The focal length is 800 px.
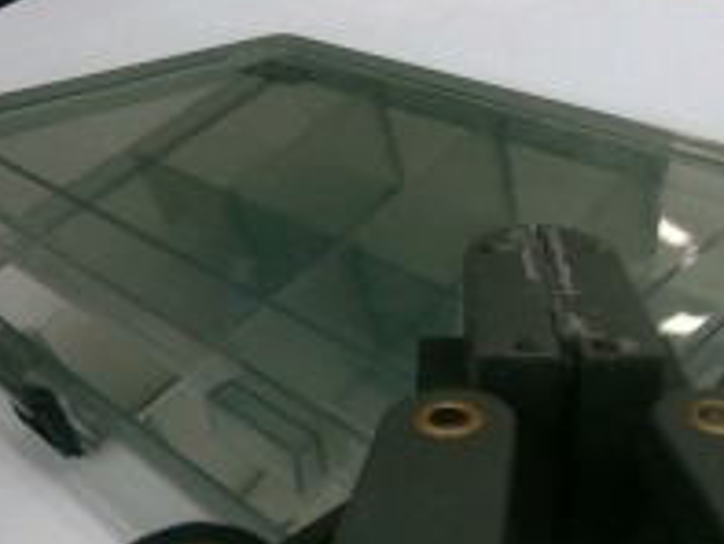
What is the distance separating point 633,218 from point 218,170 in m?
0.11

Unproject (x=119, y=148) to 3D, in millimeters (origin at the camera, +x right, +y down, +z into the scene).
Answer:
(-64, -33, 230)

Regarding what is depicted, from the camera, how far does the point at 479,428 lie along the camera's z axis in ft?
0.24

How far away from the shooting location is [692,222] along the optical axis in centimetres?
17.8

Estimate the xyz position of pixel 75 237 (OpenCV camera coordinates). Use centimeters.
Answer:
(-6.3, -0.7, 18.9)

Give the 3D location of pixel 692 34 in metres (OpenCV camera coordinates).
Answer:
(0.137, -0.099, 0.320)

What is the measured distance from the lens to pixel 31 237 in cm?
18.7

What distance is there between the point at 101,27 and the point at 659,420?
1.467 feet

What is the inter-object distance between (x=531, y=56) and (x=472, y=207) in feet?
0.51

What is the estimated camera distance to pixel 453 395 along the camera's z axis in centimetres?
7.8

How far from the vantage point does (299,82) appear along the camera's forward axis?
0.27m

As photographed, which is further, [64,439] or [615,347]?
[64,439]

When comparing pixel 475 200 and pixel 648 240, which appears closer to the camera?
pixel 648 240

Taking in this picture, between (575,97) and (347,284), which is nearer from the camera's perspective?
(347,284)

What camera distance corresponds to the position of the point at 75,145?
22.9cm

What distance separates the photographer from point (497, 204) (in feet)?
0.68

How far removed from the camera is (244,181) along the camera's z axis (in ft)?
0.73

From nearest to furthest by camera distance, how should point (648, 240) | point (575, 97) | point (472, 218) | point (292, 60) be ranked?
point (648, 240) < point (472, 218) < point (292, 60) < point (575, 97)

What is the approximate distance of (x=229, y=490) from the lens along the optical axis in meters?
0.18

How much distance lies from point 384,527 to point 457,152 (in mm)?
180

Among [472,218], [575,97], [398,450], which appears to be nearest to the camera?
[398,450]

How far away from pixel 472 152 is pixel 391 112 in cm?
3.7

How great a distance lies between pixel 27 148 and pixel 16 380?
0.06 metres
